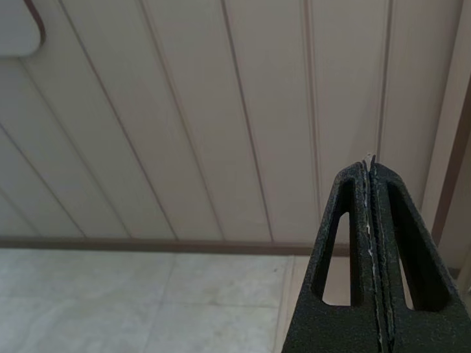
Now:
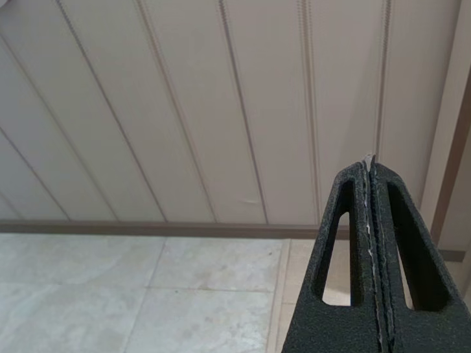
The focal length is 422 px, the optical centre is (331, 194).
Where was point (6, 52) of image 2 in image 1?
[33, 90]
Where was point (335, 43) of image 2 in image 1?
[338, 84]
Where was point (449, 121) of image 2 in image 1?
[442, 156]
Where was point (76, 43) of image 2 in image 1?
[97, 83]
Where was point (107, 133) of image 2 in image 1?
[123, 161]
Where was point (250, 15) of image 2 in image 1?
[259, 60]
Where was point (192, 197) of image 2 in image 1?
[201, 217]
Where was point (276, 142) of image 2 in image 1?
[281, 169]
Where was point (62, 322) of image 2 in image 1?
[80, 335]
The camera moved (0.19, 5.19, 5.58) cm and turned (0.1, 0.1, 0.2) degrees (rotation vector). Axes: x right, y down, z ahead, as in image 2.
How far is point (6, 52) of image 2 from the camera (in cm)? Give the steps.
In image 1: (33, 90)
Lens distortion: too large to triangulate
Depth ≈ 68.0 cm
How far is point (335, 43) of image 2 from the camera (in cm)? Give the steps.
In image 1: (338, 84)
Lens distortion: small
Corrected for the turn = (338, 84) rotated by (-0.1, -0.1, -0.2) degrees = (337, 85)
Disparity in y = 85 − 43 = 42 px
Pixels from centre = 85 − 194 = -109 px
Depth = (focal length × move down − pixels from centre × move ahead) ÷ disparity = (422 × 5.19 − (-109) × 5.58) ÷ 42 = (2190.18 − (-608.22)) ÷ 42 = 2798.4 ÷ 42 = 66.6 cm
